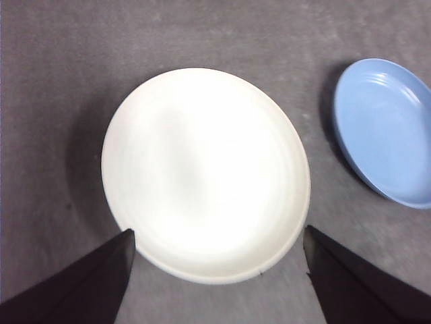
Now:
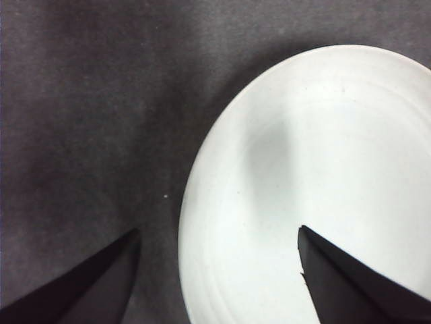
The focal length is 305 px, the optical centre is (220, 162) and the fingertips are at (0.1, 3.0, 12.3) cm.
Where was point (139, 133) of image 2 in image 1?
[77, 122]
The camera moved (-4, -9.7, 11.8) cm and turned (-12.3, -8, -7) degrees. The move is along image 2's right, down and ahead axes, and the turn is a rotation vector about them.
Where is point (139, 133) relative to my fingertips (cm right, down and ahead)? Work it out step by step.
Same point in image 1: (77, 122)
Lens distortion: small
Without the rotation = (77, 122) rotated by (12.3, 8, 7) degrees = (129, 41)
Parallax in y = 41 - 133 = -92 px
Pixels from centre = 41 - 162 = -121 px
Depth = (focal length * move down - pixels from centre * move ahead) / parallax = (305 * (-9.7) - (-121) * 11.8) / (-92) = (-2958.5 - (-1427.8)) / (-92) = -1530.7 / (-92) = 16.6 cm
Right of the camera = (x - centre x) * depth / focal length = (139 - 220) * 16.6 / 305 = -4.4 cm
Down from the camera = (y - centre y) * depth / focal length = (133 - 162) * 16.6 / 305 = -1.6 cm
Offset = (right, down, depth) - fingertips = (-4.4, -1.6, 16.6) - (0.1, 3.0, 12.3) = (-4.5, -4.6, 4.3) cm
Would the fingertips close on that exact spot? no
